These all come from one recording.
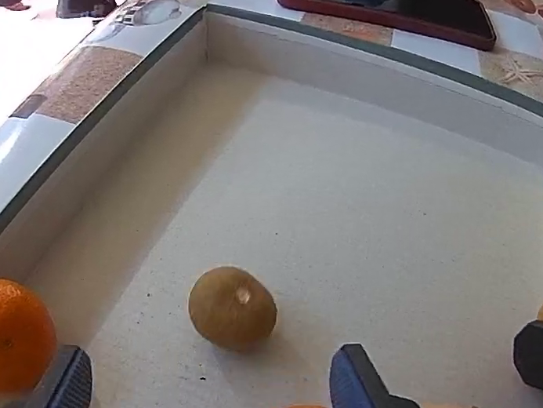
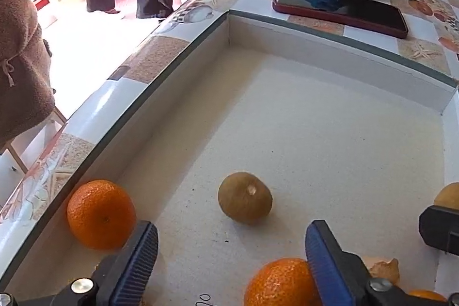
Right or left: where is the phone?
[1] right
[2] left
1
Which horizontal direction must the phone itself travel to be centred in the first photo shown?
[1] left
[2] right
1
